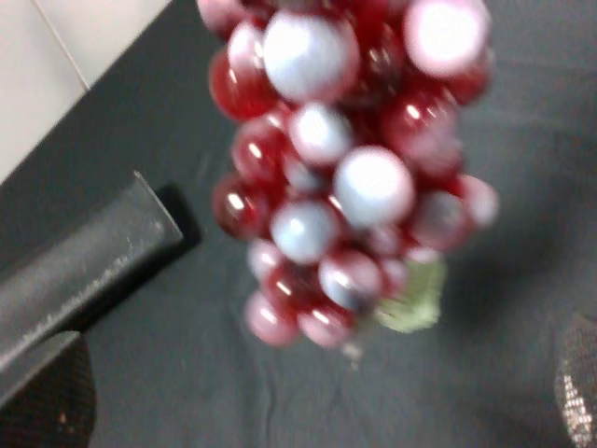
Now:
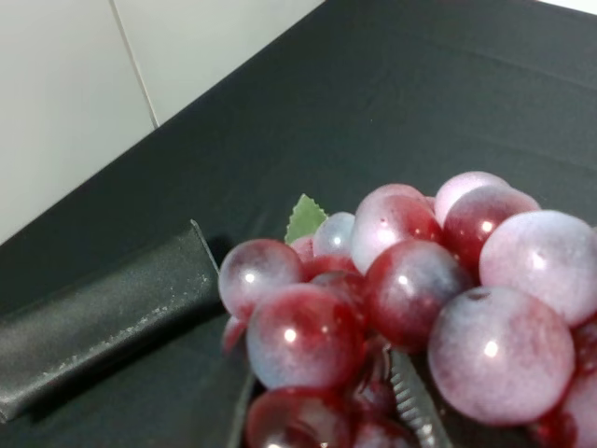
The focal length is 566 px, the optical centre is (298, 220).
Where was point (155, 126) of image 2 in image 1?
[85, 89]
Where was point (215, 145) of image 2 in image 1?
[147, 98]
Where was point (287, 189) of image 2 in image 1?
[224, 129]
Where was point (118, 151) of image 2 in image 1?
[52, 120]
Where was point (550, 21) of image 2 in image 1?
out of view
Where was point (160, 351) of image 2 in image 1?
[130, 298]
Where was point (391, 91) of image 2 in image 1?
hidden
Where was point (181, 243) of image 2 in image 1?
[129, 196]
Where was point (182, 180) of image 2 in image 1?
[121, 138]
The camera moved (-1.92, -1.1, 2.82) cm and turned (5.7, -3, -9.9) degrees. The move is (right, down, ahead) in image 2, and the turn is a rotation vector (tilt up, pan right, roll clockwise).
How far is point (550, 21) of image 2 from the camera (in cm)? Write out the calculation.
In image 1: out of view, so can't triangulate
Estimated depth ≈ 61.7 cm
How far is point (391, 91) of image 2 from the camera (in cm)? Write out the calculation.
In image 1: hidden, so can't triangulate
Estimated depth ≈ 56.4 cm
